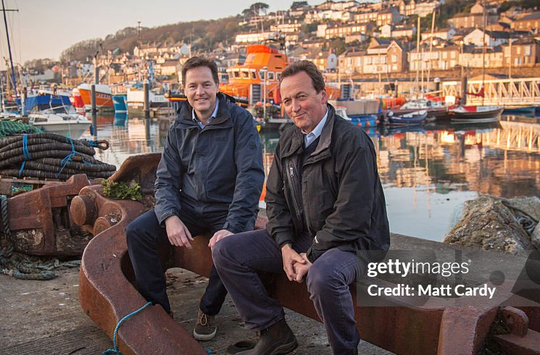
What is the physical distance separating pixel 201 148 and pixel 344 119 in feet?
3.11

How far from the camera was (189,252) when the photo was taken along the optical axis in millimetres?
3472

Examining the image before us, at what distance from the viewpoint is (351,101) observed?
141ft

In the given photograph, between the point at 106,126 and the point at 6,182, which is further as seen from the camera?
the point at 106,126

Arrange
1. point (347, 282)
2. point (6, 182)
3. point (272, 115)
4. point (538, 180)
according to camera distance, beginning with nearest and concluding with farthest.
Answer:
point (347, 282)
point (6, 182)
point (538, 180)
point (272, 115)

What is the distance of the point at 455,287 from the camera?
11.1ft

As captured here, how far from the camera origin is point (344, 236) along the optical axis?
2498mm

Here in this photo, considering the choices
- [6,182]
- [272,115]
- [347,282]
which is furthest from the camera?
[272,115]

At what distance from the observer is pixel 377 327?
8.05 ft

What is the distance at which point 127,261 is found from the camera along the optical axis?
334cm

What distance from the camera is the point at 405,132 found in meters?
36.4

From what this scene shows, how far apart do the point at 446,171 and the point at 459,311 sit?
17149mm

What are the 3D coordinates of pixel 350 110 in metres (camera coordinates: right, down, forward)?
(5.75, -4.78, 42.43)

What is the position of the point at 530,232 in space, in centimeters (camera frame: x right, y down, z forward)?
(245, 52, 553)

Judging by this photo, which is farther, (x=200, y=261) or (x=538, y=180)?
(x=538, y=180)

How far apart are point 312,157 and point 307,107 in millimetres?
242

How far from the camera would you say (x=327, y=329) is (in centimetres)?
244

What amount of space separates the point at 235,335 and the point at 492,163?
18.9 metres

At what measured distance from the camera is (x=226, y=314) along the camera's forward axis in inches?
140

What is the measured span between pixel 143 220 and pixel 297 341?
1.07m

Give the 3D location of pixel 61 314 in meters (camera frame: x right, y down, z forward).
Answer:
(-1.24, 0.82, 3.53)

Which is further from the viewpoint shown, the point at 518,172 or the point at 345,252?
the point at 518,172

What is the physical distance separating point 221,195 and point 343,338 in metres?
1.24
